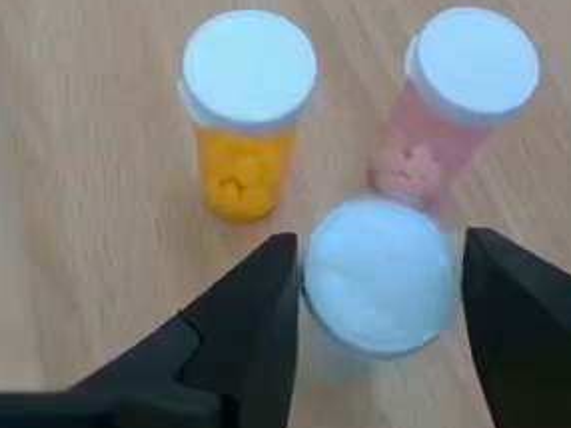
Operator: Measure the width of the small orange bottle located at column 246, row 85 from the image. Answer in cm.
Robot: Approx. 2.3 cm.
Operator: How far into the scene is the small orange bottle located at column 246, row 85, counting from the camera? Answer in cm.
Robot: Approx. 12.5 cm.
